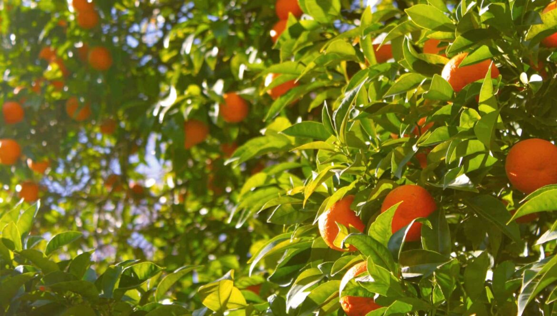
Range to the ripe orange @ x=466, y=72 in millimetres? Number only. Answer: 1170
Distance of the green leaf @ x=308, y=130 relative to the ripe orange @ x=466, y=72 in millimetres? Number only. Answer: 225
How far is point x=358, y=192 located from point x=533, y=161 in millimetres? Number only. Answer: 218
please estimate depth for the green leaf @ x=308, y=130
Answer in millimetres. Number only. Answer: 1251
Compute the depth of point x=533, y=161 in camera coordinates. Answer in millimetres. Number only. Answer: 1089
